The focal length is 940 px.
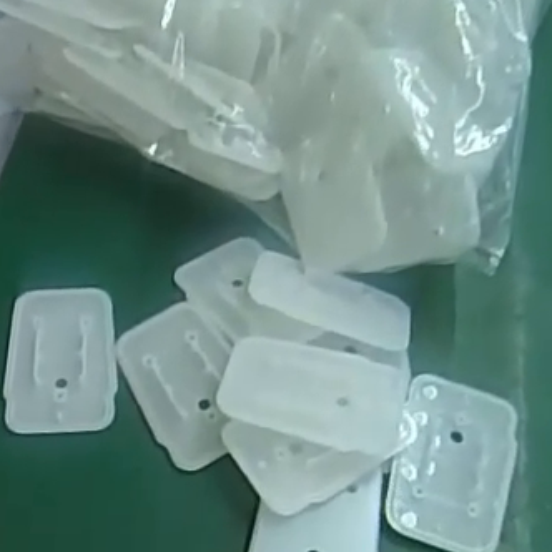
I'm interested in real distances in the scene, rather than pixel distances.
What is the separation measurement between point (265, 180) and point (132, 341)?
0.095 m

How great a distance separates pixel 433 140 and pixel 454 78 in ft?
0.092

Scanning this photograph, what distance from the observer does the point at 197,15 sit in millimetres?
422

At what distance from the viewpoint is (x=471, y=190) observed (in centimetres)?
39.1

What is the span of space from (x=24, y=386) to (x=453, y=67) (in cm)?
22.2

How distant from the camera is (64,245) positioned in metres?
0.421

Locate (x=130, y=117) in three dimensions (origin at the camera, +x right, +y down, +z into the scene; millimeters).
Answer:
(-66, -72, 423)

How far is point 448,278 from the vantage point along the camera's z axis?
0.415 m

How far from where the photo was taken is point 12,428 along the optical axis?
14.52 inches

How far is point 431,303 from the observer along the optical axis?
41.5 centimetres

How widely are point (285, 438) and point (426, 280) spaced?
104 mm

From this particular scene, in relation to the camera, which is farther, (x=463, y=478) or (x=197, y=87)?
(x=197, y=87)

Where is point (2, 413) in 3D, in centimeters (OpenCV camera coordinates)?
(-11.0, 5.5, 37.2)

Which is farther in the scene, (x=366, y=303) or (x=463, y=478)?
(x=366, y=303)

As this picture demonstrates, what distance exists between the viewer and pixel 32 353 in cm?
38.5

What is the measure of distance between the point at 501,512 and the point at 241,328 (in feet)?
0.395

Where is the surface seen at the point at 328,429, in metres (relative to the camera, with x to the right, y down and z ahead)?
(0.019, 0.057, 0.357)

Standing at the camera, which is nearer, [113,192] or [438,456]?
[438,456]

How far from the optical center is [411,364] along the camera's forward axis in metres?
0.388

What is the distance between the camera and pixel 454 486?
0.364m

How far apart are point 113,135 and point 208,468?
16.3 cm
